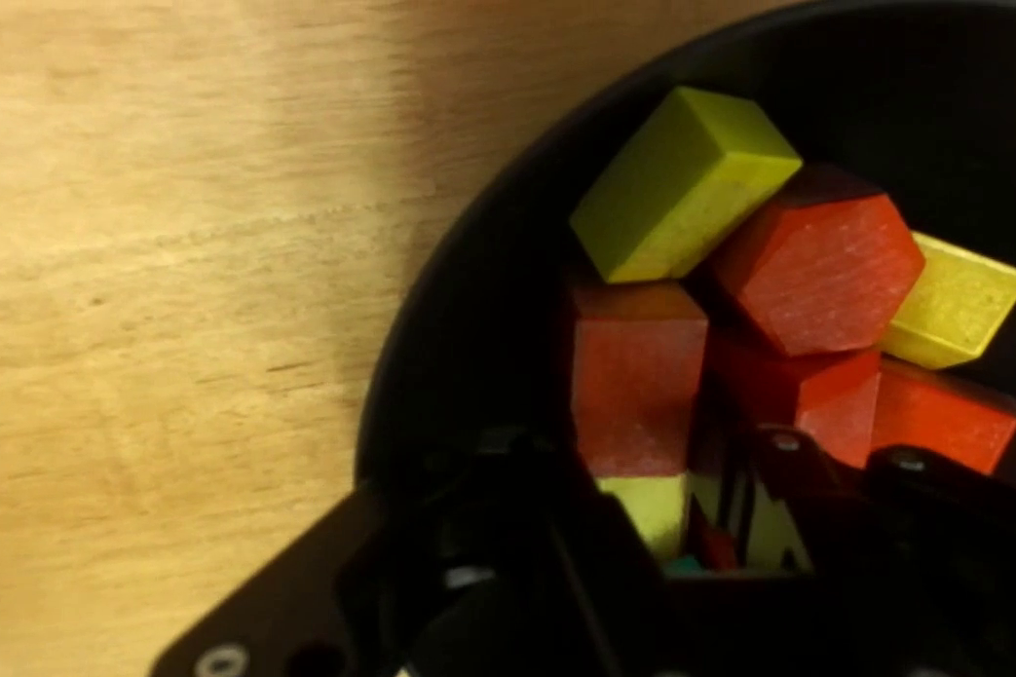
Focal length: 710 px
| the red block at (640, 322) size along longest axis | 4.1cm. |
| the red block at (640, 322) measured width | 2.7cm. |
